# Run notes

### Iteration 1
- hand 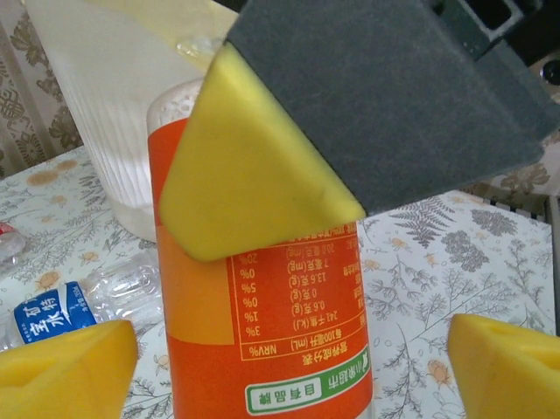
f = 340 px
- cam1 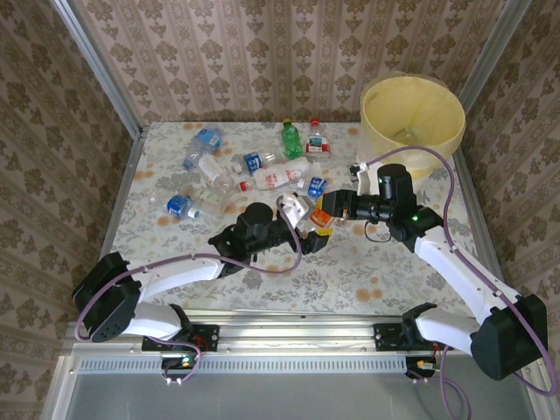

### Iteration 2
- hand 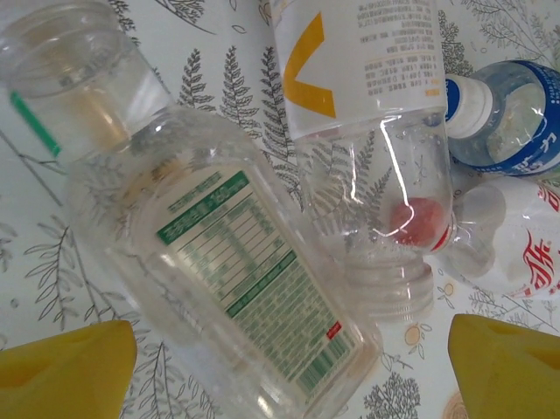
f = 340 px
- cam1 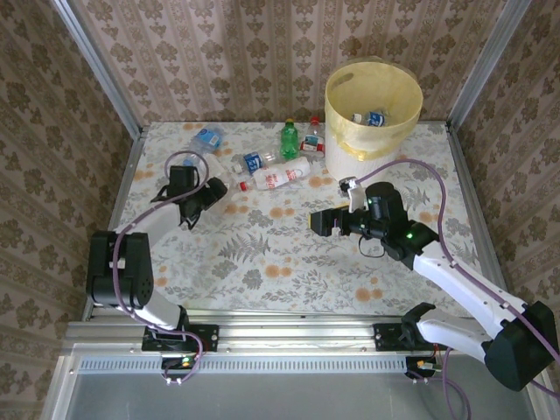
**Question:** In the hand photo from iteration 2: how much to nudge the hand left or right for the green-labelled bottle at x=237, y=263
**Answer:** Left 0.014m

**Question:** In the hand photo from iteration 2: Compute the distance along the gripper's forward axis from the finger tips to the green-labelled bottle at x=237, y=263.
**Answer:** 0.008m

